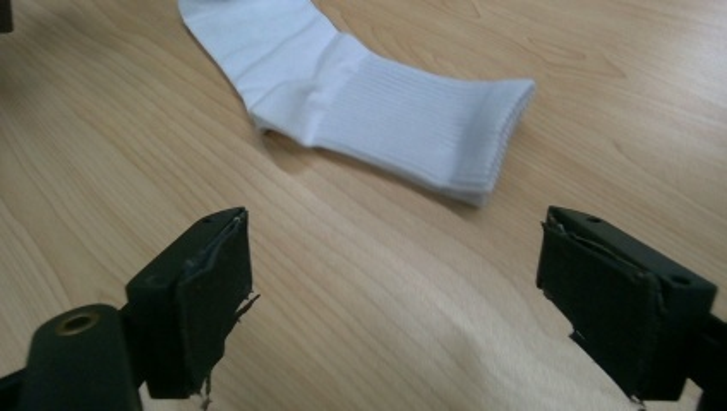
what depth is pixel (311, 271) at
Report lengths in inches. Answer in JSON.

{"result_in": 7.2}

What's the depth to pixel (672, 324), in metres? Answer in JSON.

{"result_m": 0.065}

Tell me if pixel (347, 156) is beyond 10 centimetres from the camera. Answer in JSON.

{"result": true}

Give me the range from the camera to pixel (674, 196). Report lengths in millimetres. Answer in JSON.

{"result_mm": 182}

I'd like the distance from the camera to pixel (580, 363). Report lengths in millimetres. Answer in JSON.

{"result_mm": 152}

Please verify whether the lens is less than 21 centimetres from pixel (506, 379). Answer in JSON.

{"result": true}

